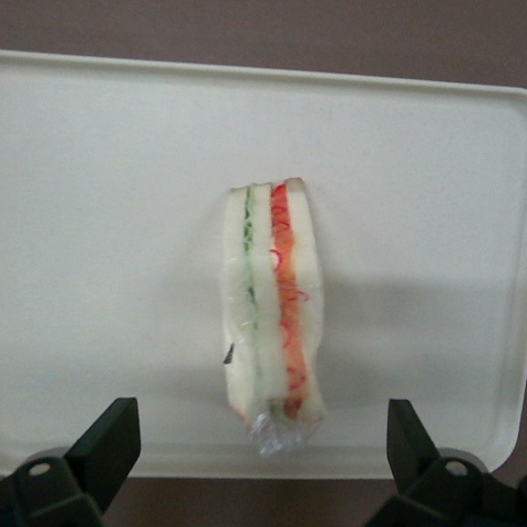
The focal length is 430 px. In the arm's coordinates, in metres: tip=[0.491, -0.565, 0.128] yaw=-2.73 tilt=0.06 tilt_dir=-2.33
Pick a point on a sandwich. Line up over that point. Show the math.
Sandwich: at (272, 309)
Spot straight below the gripper: (268, 350)
Offset right in the picture ~ 0.003 m
Offset up in the picture ~ 0.021 m
Picture right, in the arm's axes = (cos(yaw), sin(yaw)) = (cos(-2.73), sin(-2.73)) = (-0.916, -0.400)
Picture up, in the arm's axes = (-sin(yaw), cos(yaw)) = (0.400, -0.916)
Move = offset right * picture right + offset up * picture up = 0.003 * (-0.916, -0.400) + 0.021 * (0.400, -0.916) = (0.006, -0.020) m
Goal = tip + move = (0.491, -0.565) + (0.006, -0.020) = (0.497, -0.585) m
Distance to move = sqrt(0.006**2 + (-0.020)**2) = 0.021 m
Lined up before the move (within 0.02 m)? 0.021 >= 0.02, so no
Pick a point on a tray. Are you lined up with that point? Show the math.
Tray: at (76, 220)
Spot straight below the gripper: (268, 350)
Offset right in the picture ~ -0.119 m
Offset up in the picture ~ 0.068 m
Picture right, in the arm's axes = (cos(yaw), sin(yaw)) = (cos(-2.73), sin(-2.73)) = (-0.916, -0.400)
Picture up, in the arm's axes = (-sin(yaw), cos(yaw)) = (0.400, -0.916)
Move = offset right * picture right + offset up * picture up = -0.119 * (-0.916, -0.400) + 0.068 * (0.400, -0.916) = (0.136, -0.015) m
Goal = tip + move = (0.491, -0.565) + (0.136, -0.015) = (0.627, -0.580) m
Distance to move = sqrt(0.136**2 + (-0.015)**2) = 0.137 m
Lined up (within 0.02 m)? 0.137 >= 0.02, so no
